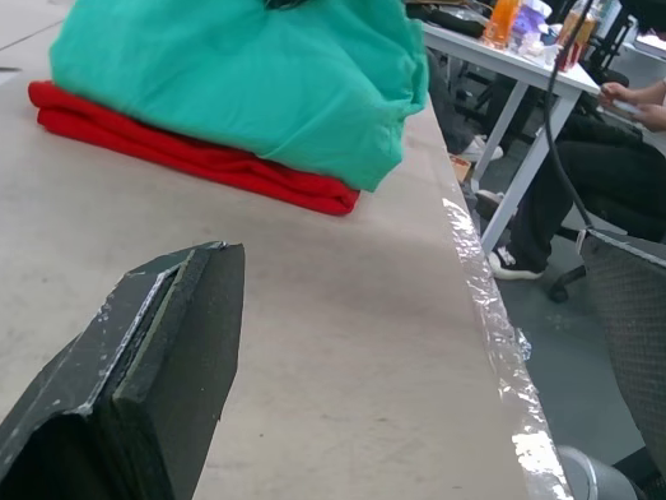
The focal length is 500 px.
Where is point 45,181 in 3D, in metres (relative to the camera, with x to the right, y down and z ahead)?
(-0.164, -0.039, 0.291)

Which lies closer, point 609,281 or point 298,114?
point 609,281

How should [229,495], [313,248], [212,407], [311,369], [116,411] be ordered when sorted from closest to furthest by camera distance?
[116,411], [212,407], [229,495], [311,369], [313,248]

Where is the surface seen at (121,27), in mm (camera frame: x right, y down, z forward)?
(-128, -135, 302)

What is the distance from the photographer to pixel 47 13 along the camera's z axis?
0.47 meters

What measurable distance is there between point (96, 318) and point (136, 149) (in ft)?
0.91

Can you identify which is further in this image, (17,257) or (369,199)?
(369,199)

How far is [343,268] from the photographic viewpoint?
0.968 feet

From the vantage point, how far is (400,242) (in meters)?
0.33

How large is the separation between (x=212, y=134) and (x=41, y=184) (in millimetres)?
99

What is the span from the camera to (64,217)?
0.27 meters

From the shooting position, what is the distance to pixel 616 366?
0.288 ft

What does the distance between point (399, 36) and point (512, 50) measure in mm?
902

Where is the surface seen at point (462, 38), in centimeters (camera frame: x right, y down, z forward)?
(28.4, -46.2, 106.1)

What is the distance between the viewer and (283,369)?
0.730ft

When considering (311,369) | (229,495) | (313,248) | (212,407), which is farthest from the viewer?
(313,248)

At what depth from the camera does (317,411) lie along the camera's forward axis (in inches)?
8.26

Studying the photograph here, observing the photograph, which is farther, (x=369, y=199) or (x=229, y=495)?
(x=369, y=199)

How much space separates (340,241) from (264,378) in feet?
0.40

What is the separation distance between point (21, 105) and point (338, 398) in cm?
29.6

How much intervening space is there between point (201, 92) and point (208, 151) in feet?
0.12

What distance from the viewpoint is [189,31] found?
0.31m

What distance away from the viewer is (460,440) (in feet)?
0.70
